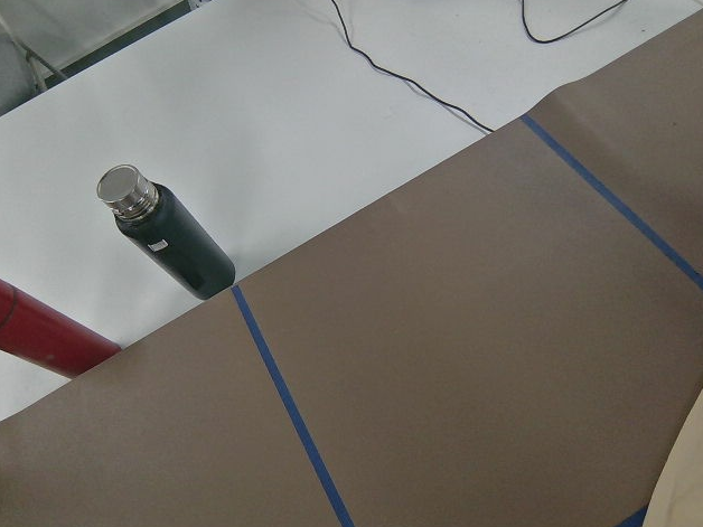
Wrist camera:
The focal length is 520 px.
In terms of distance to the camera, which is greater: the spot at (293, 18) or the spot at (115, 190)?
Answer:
The spot at (293, 18)
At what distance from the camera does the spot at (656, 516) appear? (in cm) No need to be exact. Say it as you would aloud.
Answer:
Forty-one centimetres
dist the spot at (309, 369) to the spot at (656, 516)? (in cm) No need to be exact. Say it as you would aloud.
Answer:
Thirty-three centimetres
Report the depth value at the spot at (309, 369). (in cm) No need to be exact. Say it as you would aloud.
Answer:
Fifty-four centimetres
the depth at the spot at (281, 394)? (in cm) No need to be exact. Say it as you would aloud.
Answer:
Fifty-three centimetres
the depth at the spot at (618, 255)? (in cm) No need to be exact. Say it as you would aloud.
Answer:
Fifty-two centimetres
